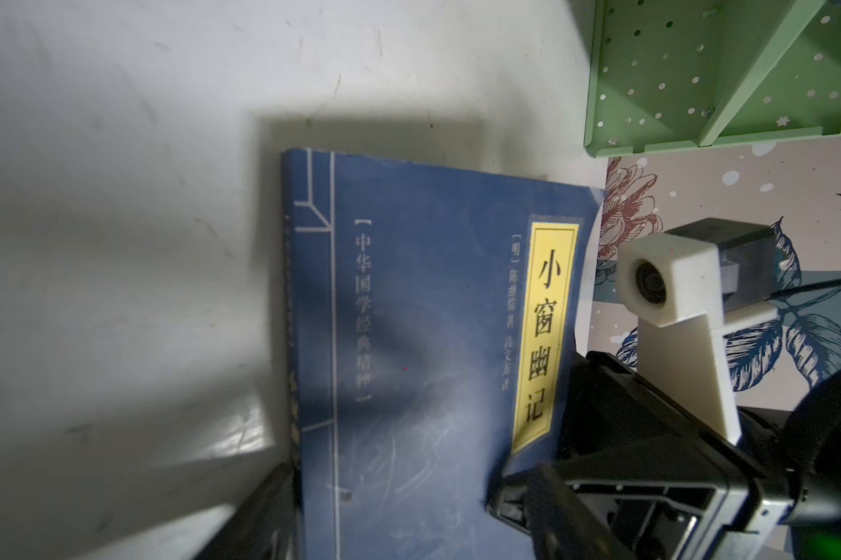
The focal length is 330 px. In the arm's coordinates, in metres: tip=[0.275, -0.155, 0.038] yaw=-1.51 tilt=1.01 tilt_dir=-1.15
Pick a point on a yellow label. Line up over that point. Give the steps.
Yellow label: pixel (551, 236)
Going straight down, the gripper lands at: (371, 465)
Offset right in the picture ~ 0.079 m
Offset up in the picture ~ 0.063 m
Picture right, in the arm's axes = (cos(yaw), sin(yaw)) = (cos(-1.51), sin(-1.51)) = (0.061, -0.998)
Picture up, in the arm's axes = (-sin(yaw), cos(yaw)) = (0.998, 0.061)
Move = offset right * picture right + offset up * picture up = 0.079 * (0.061, -0.998) + 0.063 * (0.998, 0.061) = (0.068, -0.075) m
Goal = tip + move = (0.275, -0.155) + (0.068, -0.075) = (0.343, -0.230) m
Length of the move = sqrt(0.068**2 + (-0.075)**2) = 0.101 m
Lined up to begin with (within 0.02 m)? 0.101 >= 0.02, so no
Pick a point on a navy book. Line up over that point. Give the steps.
Navy book: pixel (435, 258)
Going straight down, the gripper lands at: (371, 465)
Offset right in the picture ~ 0.023 m
Offset up in the picture ~ 0.058 m
Picture right, in the arm's axes = (cos(yaw), sin(yaw)) = (cos(-1.51), sin(-1.51)) = (0.061, -0.998)
Picture up, in the arm's axes = (-sin(yaw), cos(yaw)) = (0.998, 0.061)
Move = offset right * picture right + offset up * picture up = 0.023 * (0.061, -0.998) + 0.058 * (0.998, 0.061) = (0.059, -0.019) m
Goal = tip + move = (0.275, -0.155) + (0.059, -0.019) = (0.334, -0.174) m
Length of the move = sqrt(0.059**2 + (-0.019)**2) = 0.062 m
Lined up to begin with (within 0.02 m)? 0.062 >= 0.02, so no
